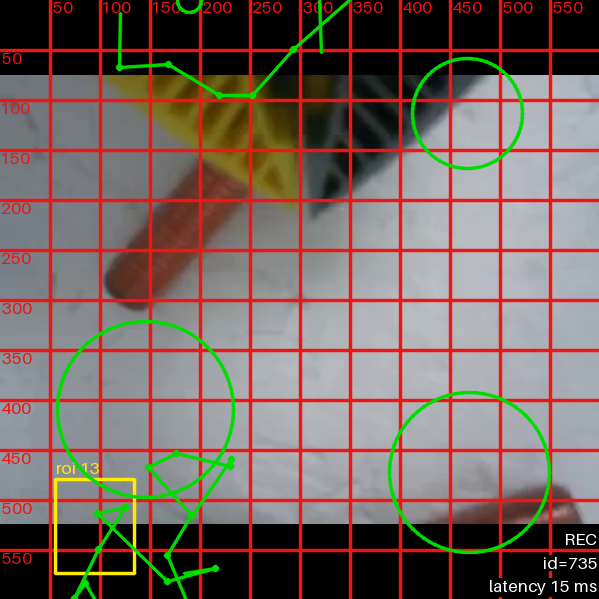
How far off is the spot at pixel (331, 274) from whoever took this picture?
About 146 millimetres.

